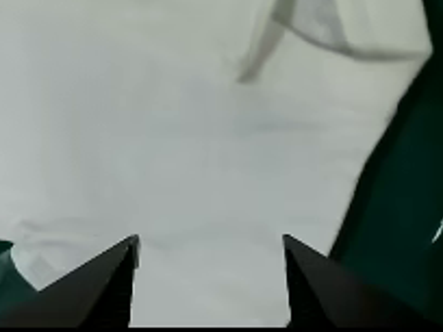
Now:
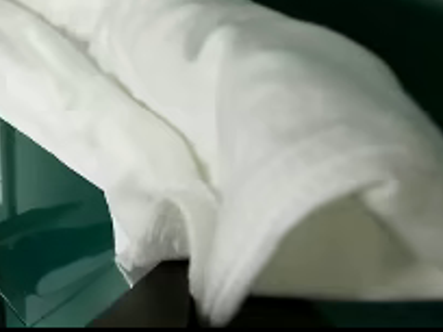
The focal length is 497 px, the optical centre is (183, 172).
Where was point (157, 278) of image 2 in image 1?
on the gripper
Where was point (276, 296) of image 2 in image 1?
on the gripper
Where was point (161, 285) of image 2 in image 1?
on the gripper
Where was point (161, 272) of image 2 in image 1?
on the gripper
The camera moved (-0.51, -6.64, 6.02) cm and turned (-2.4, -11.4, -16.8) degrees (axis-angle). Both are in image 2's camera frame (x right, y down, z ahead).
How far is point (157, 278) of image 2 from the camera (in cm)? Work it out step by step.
In image 1: it moves with the camera, so can't triangulate
Depth by eye: about 12.9 cm
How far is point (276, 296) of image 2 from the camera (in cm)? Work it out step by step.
In image 1: it moves with the camera, so can't triangulate
Depth by eye: about 11.6 cm
